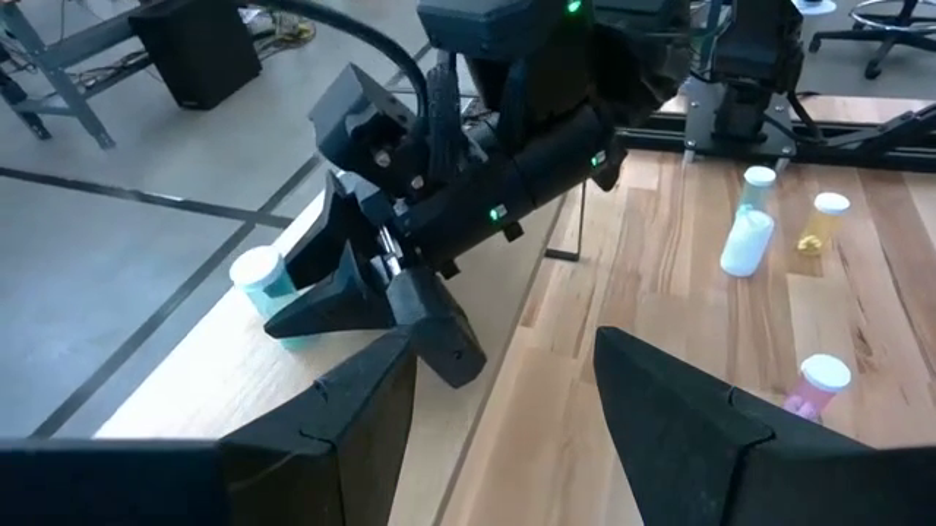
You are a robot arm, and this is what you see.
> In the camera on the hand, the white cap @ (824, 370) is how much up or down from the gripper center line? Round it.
5 inches down
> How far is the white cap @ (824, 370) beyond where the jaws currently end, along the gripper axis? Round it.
7 inches
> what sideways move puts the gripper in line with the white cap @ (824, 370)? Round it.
9 inches right
